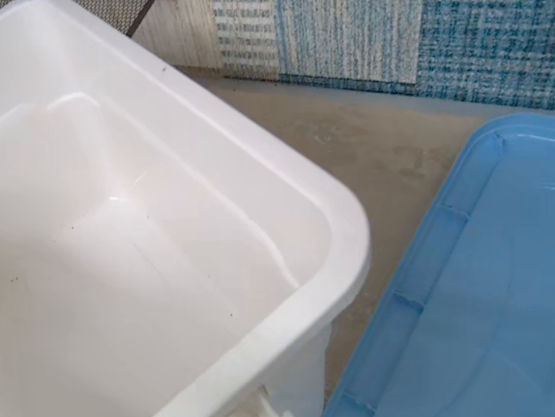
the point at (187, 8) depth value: 55.2 cm
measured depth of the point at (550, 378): 31.8 cm
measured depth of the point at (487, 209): 39.6 cm
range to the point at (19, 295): 40.8 cm
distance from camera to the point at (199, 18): 55.3 cm
